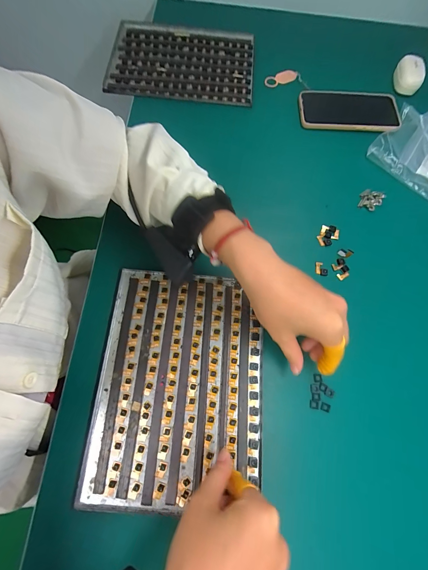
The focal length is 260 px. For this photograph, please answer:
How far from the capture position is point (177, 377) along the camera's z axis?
298mm

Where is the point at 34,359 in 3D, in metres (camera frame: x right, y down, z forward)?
(-0.152, 0.063, 0.220)

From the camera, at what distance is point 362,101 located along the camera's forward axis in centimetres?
45.3

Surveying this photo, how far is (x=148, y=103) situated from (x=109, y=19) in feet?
0.647

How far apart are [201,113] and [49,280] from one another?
36.6cm

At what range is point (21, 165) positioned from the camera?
0.206 meters

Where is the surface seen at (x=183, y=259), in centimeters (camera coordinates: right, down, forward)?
(-3.1, -2.6, 26.9)

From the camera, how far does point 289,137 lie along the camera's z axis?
43.8 cm

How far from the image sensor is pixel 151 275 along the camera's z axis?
13.15 inches

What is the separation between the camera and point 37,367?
8.71 inches

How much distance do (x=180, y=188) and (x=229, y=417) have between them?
24.7 centimetres

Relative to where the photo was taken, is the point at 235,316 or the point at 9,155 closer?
the point at 9,155

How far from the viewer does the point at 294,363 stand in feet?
0.893

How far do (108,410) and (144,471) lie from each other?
7.2 cm

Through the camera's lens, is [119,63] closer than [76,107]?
No

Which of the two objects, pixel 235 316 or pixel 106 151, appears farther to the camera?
pixel 235 316

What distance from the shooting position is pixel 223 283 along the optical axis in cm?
33.4

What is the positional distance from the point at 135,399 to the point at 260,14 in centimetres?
75.2

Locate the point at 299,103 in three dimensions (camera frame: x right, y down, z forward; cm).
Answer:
(14.5, -31.0, 44.3)

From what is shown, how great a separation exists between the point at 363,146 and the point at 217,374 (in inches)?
16.65

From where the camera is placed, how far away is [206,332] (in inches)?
12.39

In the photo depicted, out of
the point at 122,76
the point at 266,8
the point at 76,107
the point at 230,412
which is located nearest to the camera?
the point at 76,107

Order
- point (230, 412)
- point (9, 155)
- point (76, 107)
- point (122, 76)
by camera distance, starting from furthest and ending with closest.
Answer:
point (122, 76), point (230, 412), point (76, 107), point (9, 155)
